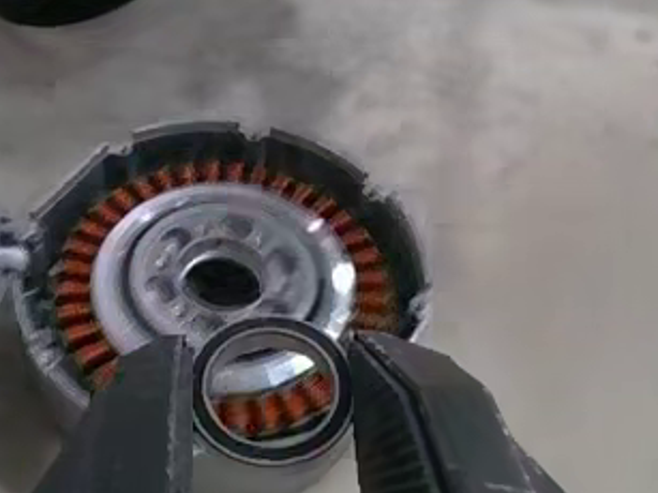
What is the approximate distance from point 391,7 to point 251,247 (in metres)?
0.147

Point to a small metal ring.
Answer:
[273,386]

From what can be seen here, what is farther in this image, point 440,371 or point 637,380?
point 637,380

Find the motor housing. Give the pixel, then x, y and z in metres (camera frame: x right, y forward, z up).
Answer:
[221, 277], at (-0.025, 0.197, -0.007)

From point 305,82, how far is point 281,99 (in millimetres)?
12

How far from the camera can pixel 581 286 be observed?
243 mm

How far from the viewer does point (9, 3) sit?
269mm

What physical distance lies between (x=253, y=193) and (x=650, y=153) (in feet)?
0.463

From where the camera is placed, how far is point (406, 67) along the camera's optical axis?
11.57 inches

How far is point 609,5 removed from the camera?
1.099 feet

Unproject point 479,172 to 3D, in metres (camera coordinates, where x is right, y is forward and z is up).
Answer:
(0.044, 0.266, 0.022)

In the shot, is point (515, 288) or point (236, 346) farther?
point (515, 288)

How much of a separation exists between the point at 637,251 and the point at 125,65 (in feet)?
0.550

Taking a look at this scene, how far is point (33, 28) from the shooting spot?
0.281m

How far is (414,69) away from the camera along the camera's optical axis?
29.4 centimetres

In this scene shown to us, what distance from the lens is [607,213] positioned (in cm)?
26.4

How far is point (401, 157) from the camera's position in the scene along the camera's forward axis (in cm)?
26.5

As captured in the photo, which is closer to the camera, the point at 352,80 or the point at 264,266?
the point at 264,266

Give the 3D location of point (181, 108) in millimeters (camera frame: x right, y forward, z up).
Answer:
(-47, 266, 44)
